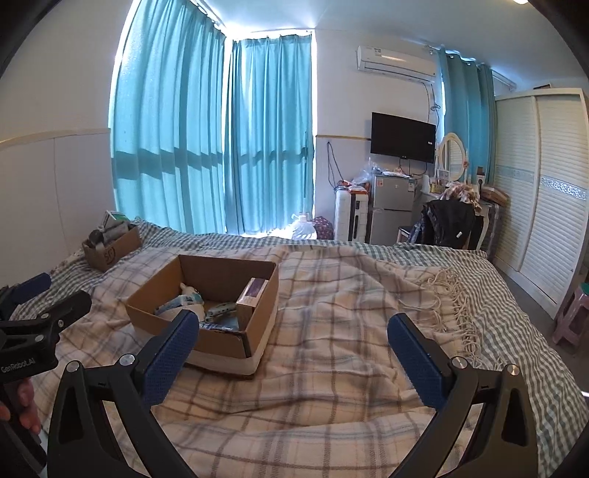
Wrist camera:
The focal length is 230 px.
Q: is the camera less than 1.9 ft away from the spot at (346, 398)
A: yes
Q: is the camera less than 2 ft away from the spot at (241, 316)
A: yes
Q: is the camera less than 2.8 ft away from the spot at (172, 158)
A: no
Q: is the camera less than 2.7 ft away from the spot at (443, 166)
A: no
Q: is the camera less than 4.5 ft away from the spot at (222, 77)
A: no
